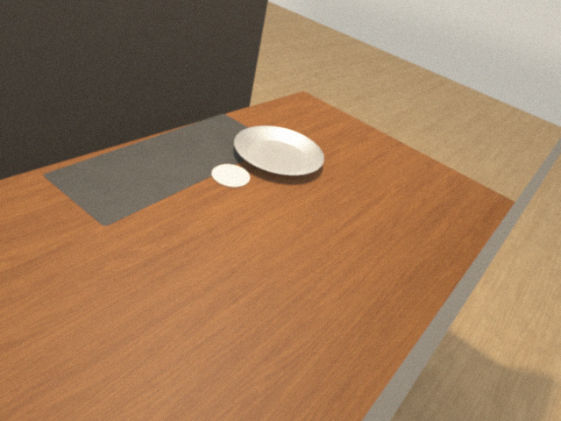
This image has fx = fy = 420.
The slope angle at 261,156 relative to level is 0°.
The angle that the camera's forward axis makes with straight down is 53°.
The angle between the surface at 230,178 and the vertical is 90°.
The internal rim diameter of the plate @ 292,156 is 24.9 centimeters.
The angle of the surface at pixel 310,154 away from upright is 64°.
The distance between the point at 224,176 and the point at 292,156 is 23.1 centimeters.
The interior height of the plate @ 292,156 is 2.3 centimeters.
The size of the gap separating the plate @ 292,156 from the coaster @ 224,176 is 2.3 centimeters.
